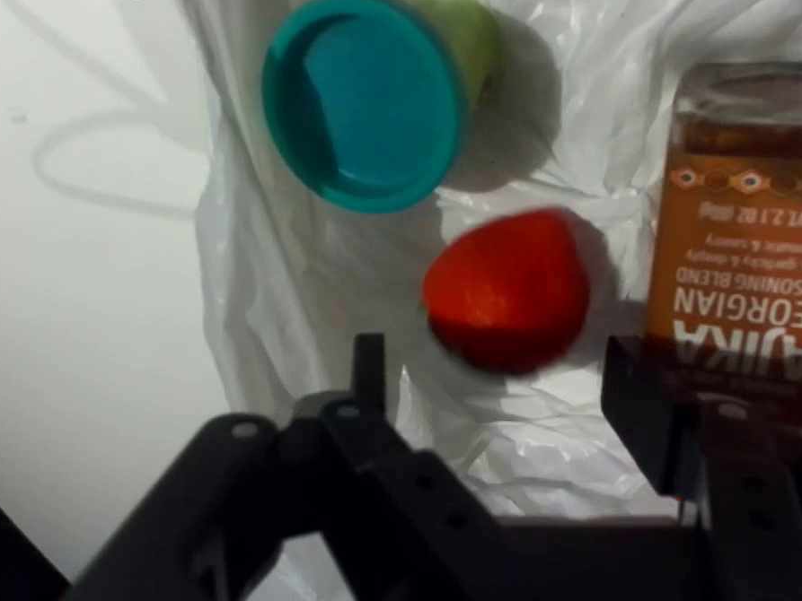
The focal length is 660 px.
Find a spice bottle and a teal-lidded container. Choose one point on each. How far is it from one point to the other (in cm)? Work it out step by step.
Spice bottle: at (766, 250), depth ≈ 13.2 cm
Teal-lidded container: at (366, 104), depth ≈ 15.5 cm
Difference in the image plane ≈ 8.8 cm
Depth difference = 15.5 - 13.2 = 2.3 cm
Distance = sqrt(difference in the image plane^2 + depth difference^2) = sqrt(8.8^2 + 2.3^2) = 9.1 cm
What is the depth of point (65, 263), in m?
0.34
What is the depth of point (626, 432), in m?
0.15
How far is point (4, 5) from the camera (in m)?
0.27
